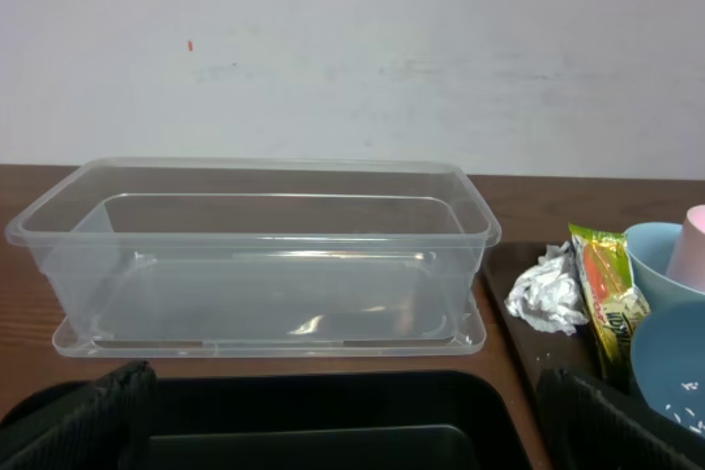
Name the horizontal side of the black tray seen at (396, 419), as seen in the picture, where the gripper is. -> Left
Up or down: which image direction moves the gripper toward the black tray seen at (396, 419)? -> Down
